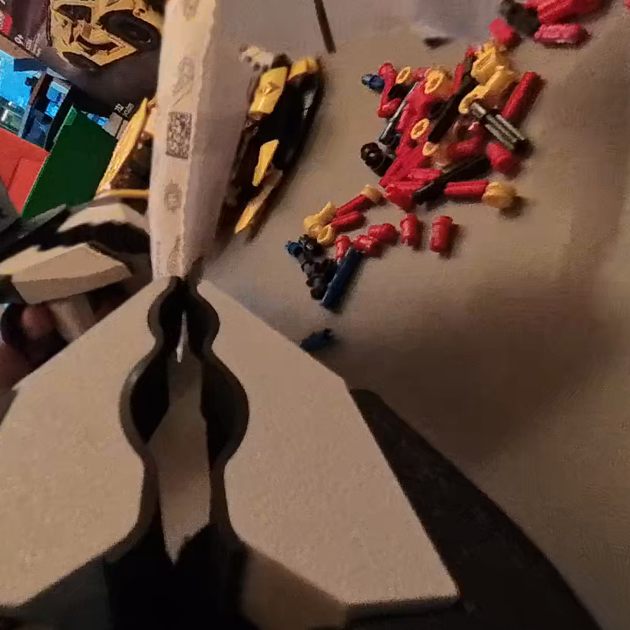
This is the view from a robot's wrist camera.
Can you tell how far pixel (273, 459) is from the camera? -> About 8.2 cm from the camera.
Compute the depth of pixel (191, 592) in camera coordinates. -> Estimated at 19.3 cm.
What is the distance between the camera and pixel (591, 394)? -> About 12.7 cm.
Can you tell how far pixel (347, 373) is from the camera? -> About 18.9 cm.
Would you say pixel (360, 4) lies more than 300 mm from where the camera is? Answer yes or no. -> No
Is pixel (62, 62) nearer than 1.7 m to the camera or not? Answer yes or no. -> Yes
